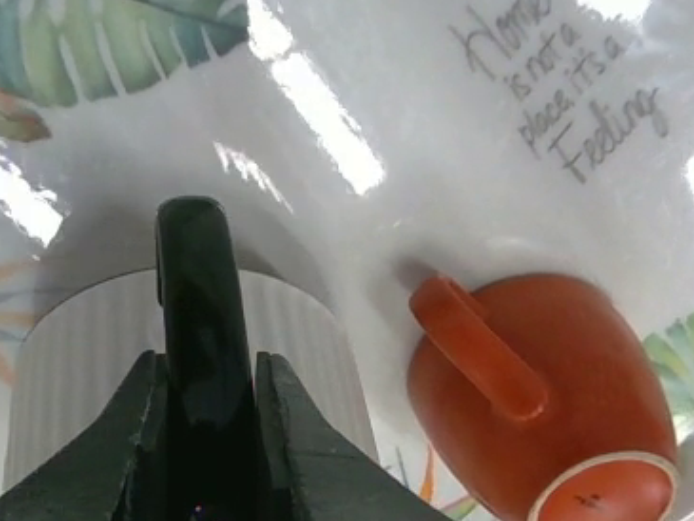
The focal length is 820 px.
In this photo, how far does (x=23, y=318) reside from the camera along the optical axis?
0.211 m

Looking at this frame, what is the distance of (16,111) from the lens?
0.602 feet

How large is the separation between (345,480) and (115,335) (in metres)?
0.099

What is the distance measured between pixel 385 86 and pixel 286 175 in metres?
0.032

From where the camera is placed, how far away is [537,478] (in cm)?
20.5

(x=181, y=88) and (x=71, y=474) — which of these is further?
(x=181, y=88)

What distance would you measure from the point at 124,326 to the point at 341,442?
8.8cm

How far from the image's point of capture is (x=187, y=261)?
14.0 centimetres

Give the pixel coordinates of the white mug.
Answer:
(65, 383)

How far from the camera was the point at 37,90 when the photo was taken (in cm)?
18.2

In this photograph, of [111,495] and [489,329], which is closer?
[111,495]

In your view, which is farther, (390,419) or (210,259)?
(390,419)

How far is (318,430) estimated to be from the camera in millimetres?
105

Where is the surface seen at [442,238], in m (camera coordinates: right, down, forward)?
(0.024, -0.006, 0.225)

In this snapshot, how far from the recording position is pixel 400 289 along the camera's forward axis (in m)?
0.231

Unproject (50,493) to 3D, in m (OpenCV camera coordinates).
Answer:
(-0.030, 0.024, 0.081)

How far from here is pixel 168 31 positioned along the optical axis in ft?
0.598
